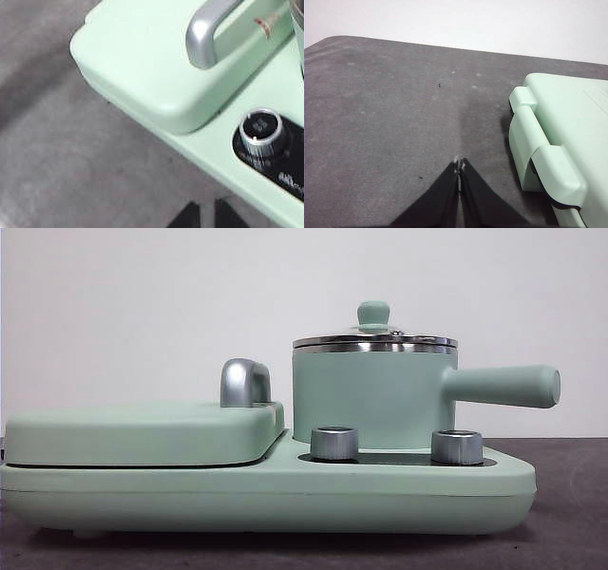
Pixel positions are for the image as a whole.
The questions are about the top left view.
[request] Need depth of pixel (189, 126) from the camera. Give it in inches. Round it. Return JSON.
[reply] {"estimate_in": 15}
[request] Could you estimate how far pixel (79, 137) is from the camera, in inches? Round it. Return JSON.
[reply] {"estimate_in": 20}
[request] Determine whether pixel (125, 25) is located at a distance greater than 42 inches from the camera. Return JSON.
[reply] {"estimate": false}
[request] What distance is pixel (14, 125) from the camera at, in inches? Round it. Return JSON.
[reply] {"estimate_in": 22}
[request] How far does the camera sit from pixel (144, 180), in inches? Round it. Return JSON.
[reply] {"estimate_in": 18}
